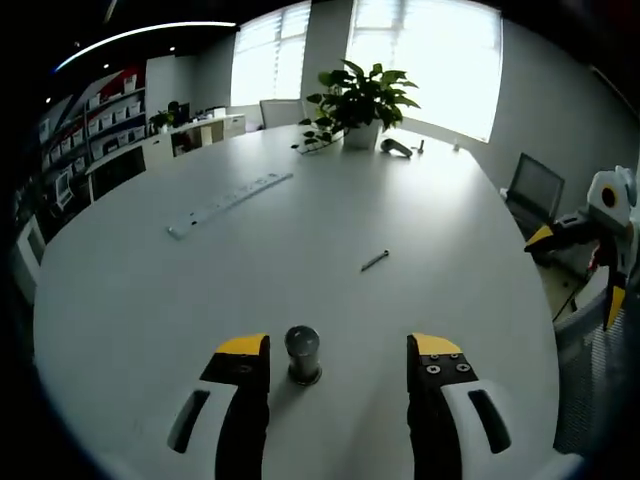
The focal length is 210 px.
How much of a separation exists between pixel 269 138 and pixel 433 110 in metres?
1.900

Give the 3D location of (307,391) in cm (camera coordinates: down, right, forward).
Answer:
(11.3, -2.1, 13.5)

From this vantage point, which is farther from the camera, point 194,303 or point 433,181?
point 433,181

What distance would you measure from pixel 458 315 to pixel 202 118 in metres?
3.798

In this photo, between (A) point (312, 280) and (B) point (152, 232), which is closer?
(A) point (312, 280)

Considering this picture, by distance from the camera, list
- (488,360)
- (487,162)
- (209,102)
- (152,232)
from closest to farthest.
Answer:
(488,360), (152,232), (487,162), (209,102)

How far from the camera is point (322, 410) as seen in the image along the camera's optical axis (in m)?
0.124

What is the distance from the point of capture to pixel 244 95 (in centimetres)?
278.8

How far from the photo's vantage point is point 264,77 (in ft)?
8.039

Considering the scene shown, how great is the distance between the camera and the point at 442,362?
0.076m

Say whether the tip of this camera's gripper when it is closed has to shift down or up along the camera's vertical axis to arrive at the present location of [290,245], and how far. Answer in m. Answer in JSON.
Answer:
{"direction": "up", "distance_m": 0.058}

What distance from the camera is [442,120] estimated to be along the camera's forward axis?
1764 mm

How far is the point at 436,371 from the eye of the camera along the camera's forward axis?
0.071m

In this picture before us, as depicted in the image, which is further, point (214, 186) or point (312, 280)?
point (214, 186)

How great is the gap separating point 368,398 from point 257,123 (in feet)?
12.541

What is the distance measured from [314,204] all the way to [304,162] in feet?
0.806

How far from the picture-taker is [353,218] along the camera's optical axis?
33.5cm

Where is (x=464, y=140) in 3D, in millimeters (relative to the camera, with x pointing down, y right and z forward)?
(-1100, 1371, 1736)

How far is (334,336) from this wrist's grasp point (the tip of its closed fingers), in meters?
0.067

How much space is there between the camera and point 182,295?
0.187m

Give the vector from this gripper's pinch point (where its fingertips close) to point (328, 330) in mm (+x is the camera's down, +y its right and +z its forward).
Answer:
(19, -9, 66)

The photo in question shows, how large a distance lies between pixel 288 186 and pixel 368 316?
31.4 centimetres

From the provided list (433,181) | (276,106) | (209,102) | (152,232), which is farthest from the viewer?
(209,102)

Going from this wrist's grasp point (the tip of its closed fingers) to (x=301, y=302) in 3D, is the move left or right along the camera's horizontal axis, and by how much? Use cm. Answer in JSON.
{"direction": "left", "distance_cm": 3.6}

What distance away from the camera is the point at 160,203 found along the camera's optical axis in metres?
0.338

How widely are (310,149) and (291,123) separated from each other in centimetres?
103.2

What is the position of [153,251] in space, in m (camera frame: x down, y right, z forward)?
(0.010, -0.269, 0.231)
